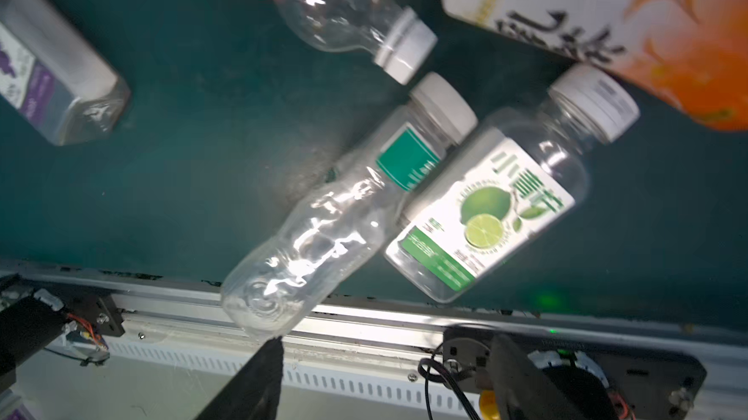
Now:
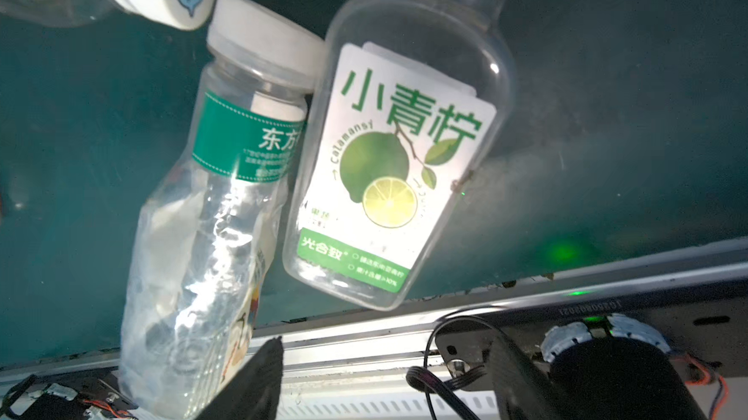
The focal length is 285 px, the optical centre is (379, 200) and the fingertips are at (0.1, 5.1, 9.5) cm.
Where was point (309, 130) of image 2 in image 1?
[453, 170]
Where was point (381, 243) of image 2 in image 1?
[464, 254]
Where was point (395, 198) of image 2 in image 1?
[489, 229]
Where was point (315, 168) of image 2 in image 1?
[445, 194]
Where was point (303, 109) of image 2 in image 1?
[444, 153]
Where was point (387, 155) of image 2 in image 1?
[498, 203]
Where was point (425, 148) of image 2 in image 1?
[523, 207]
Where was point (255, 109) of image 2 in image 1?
[428, 145]
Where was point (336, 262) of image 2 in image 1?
[426, 257]
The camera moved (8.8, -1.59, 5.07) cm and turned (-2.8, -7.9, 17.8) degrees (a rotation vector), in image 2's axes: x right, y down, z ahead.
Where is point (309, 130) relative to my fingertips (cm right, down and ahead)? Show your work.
Same point in image 1: (453, 170)
Lens distortion: small
With the camera's turn undone = (453, 170) rotated by (2.8, 7.9, -17.8) degrees = (481, 126)
Shift in x = 481 - 309 = 172 px
Pixels from centre = 481 - 379 = 102 px
Depth = (focal length × move right - pixels from centre × move ahead) / shift = (285 × 8.8 - 102 × 5.07) / 172 = (2508 - 517.14) / 172 = 1990.86 / 172 = 11.6 cm
Right of the camera ≈ -2.8 cm
Down from the camera ≈ -2.7 cm
Offset = (right, down, depth) - fingertips = (-2.8, -2.7, 11.6) - (0.1, 5.1, 9.5) = (-2.9, -7.8, 2.1) cm
Would closing now pinch that exact spot? no
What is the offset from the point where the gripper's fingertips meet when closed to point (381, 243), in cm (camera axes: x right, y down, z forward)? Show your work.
Same point in image 1: (464, 254)
Lens distortion: small
With the camera's turn undone = (464, 254) rotated by (2.8, 7.9, -17.8) degrees = (519, 206)
Shift in x = 519 - 381 = 138 px
Pixels from centre = 519 - 379 = 140 px
Depth = (focal length × move right - pixels from centre × move ahead) / shift = (285 × 8.8 - 140 × 5.07) / 138 = (2508 - 709.8) / 138 = 1798.2 / 138 = 13.0 cm
Right of the camera ≈ 0.1 cm
Down from the camera ≈ 1.8 cm
Offset = (right, down, depth) - fingertips = (0.1, 1.8, 13.0) - (0.1, 5.1, 9.5) = (0.0, -3.3, 3.5) cm
Would closing now pinch that exact spot? no
